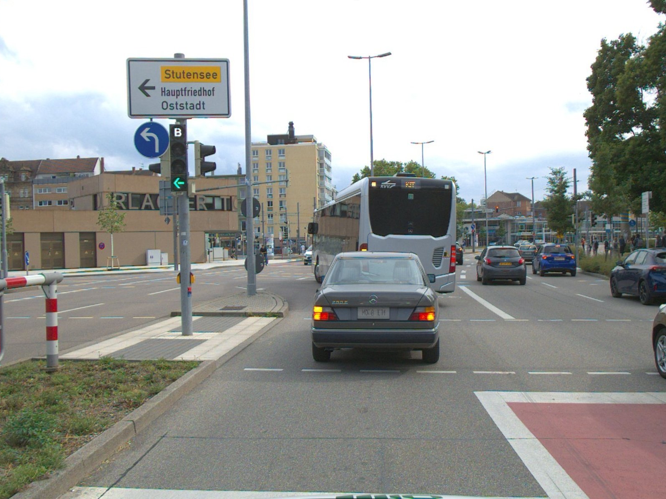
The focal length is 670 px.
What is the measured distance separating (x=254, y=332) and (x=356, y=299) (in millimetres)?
4708

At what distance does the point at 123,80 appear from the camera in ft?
36.8

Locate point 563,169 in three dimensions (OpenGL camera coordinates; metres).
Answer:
(17.27, 5.70, -49.77)

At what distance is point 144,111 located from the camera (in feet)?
37.2

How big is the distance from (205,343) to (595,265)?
86.8 ft

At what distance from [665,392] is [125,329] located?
9.51 metres

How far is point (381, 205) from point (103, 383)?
10.1m

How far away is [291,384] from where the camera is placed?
7.60m

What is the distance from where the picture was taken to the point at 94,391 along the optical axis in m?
7.02

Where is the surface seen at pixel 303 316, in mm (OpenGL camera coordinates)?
(-666, -1428, -15095)

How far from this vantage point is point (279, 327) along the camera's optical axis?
12934 mm

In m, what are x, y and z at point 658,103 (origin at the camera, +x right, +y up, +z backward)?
(20.50, 8.76, -41.62)

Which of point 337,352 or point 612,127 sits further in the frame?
point 612,127

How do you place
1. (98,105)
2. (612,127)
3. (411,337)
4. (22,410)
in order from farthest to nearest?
(612,127)
(98,105)
(411,337)
(22,410)

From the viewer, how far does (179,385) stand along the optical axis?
709 cm

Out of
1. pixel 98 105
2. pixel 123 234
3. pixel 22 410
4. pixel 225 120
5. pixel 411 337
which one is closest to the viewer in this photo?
pixel 22 410

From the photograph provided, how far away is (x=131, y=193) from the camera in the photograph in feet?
192

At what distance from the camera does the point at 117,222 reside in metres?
51.3

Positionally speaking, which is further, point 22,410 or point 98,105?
point 98,105

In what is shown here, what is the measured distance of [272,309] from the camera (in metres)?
15.4

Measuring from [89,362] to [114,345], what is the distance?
80.5 inches

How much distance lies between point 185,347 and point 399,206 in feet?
24.4

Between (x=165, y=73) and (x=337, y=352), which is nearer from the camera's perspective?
(x=337, y=352)
